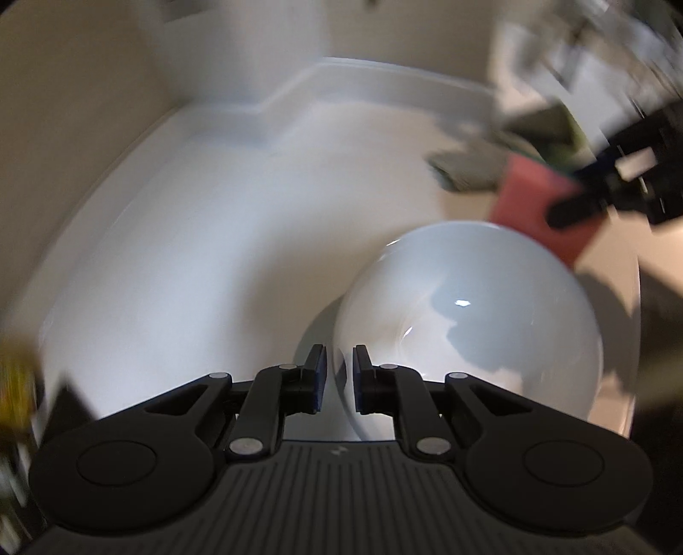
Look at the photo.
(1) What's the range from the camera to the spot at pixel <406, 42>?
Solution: 30.9 cm
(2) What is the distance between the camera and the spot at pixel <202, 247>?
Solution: 29.6 cm
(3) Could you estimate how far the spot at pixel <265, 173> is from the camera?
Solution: 34.1 cm
